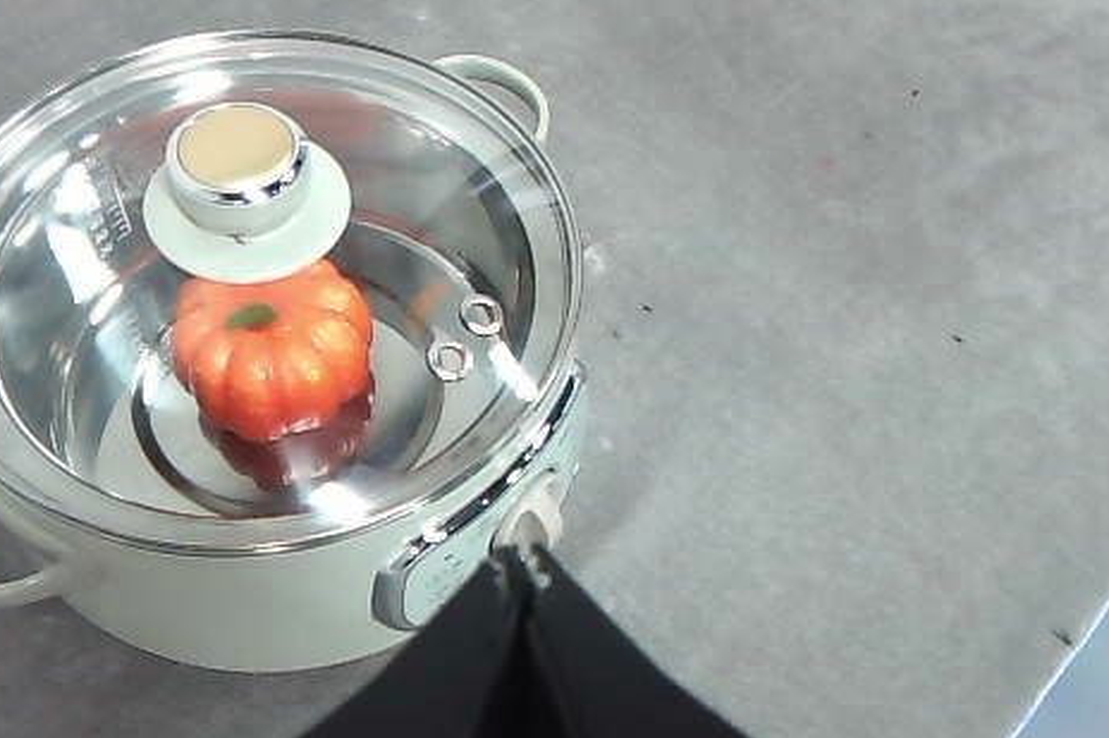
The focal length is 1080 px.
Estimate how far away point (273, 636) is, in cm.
39.8
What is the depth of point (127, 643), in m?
0.47
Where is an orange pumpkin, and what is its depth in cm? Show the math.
Location: (271, 354)
Endpoints: (176, 367), (370, 340)
Apparent span = √((370 − 176)² + (367 − 340)²) = 196 px
True span ≈ 7.8 cm
Distance = focal length × true span ÷ apparent span = 1080 × 7.8 ÷ 196 = 43.0 cm
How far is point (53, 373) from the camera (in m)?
0.43
